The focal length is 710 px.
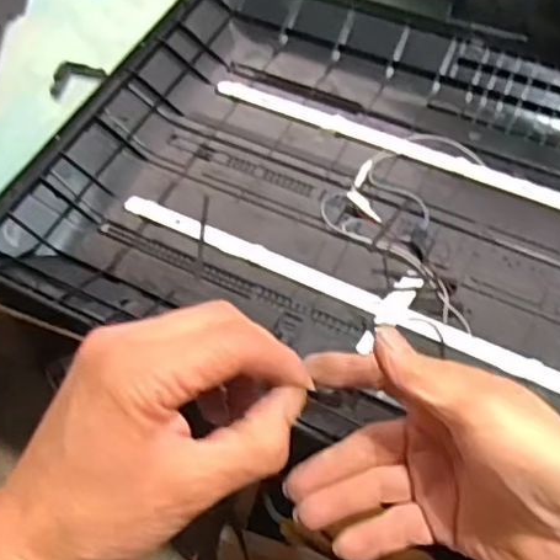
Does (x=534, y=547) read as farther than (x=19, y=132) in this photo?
No

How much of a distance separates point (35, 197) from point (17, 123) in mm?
115

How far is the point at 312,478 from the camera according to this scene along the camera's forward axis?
1.146ft

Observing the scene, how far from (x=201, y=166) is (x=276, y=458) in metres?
0.39

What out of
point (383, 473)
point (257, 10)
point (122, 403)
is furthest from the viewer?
point (257, 10)

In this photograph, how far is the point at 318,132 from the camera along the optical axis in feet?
2.12

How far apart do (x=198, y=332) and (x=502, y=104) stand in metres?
0.47

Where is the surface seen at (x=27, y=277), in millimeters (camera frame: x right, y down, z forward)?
(-190, -2, 528)

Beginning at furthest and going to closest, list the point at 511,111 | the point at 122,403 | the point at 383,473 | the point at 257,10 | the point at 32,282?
the point at 257,10, the point at 511,111, the point at 32,282, the point at 383,473, the point at 122,403

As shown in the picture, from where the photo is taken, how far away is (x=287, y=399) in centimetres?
28.4

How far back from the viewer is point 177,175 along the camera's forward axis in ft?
2.04

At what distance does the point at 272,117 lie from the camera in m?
0.66

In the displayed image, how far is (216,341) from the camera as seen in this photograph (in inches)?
10.60

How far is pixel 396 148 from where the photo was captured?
62.6cm

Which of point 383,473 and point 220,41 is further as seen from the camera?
point 220,41

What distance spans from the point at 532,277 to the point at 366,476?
0.884 ft

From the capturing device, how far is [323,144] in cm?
63.9

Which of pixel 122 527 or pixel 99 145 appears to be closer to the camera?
pixel 122 527

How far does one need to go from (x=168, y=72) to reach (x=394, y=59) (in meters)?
0.21

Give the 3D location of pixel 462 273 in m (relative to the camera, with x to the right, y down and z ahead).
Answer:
(0.140, -0.005, 0.563)

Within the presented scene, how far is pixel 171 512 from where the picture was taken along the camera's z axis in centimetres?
26.0

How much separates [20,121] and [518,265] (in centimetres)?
45.3

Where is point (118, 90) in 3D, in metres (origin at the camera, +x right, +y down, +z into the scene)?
(-0.145, -0.170, 0.637)
